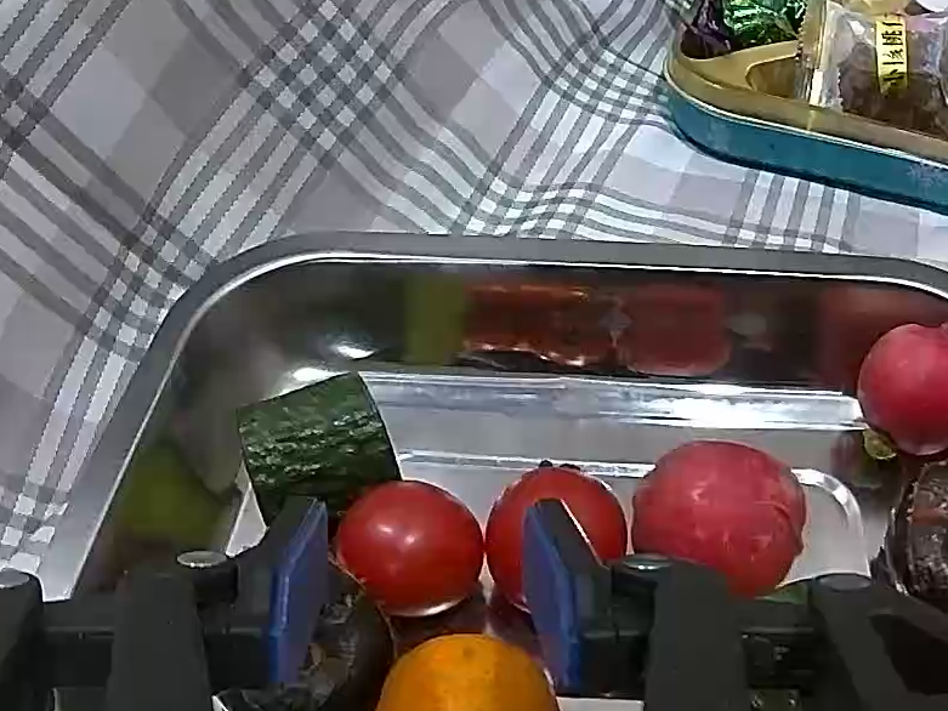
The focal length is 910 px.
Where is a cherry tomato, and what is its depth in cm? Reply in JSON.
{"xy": [408, 538], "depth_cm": 19.8}
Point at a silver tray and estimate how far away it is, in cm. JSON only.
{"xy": [287, 313], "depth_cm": 26.7}
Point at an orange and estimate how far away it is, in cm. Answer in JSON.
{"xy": [469, 703], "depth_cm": 15.2}
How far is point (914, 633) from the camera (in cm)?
8.1
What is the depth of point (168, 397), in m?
0.233
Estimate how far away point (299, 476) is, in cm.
21.1
